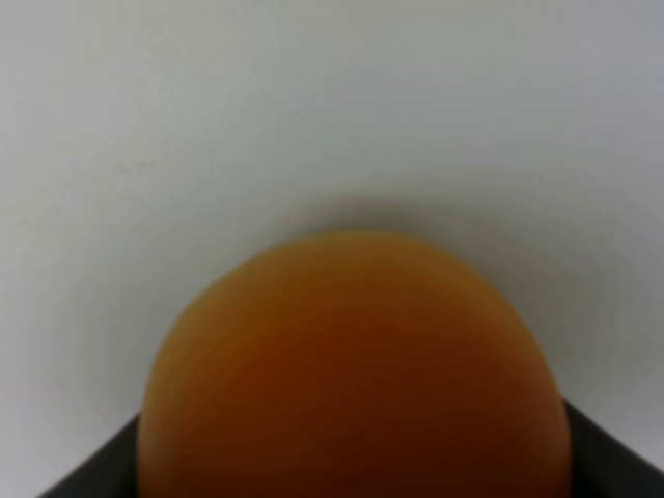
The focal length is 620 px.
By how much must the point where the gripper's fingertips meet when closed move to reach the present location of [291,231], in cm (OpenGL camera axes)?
(-1.2, 3.5, 0.8)

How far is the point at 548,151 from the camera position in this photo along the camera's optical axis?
0.11 m

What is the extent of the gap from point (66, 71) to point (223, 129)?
26 millimetres

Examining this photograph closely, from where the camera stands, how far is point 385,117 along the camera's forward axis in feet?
0.35

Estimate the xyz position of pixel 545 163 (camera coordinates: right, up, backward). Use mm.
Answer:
(37, 16, -109)

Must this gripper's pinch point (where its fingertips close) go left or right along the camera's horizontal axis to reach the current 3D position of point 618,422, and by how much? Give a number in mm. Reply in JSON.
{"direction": "right", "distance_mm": 42}

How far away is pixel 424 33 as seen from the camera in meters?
0.10

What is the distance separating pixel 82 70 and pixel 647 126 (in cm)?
9.5

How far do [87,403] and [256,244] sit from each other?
0.129 feet

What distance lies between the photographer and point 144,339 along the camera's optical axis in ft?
0.38

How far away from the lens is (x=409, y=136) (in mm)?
107

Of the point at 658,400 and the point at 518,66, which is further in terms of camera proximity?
the point at 658,400

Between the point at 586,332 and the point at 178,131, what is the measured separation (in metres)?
0.08

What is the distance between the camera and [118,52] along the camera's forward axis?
0.332ft

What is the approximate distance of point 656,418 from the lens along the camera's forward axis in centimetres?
9.6

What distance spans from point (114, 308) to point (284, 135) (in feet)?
0.15

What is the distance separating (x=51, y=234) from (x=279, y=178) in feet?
0.14

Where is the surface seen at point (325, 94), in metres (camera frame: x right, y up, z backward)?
(-0.001, 0.026, -0.104)

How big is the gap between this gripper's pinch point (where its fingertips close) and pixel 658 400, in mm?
60

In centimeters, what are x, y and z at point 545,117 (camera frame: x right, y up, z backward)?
(3.6, 2.3, -10.7)

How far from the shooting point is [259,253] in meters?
0.11

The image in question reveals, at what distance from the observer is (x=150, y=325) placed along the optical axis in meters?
0.12
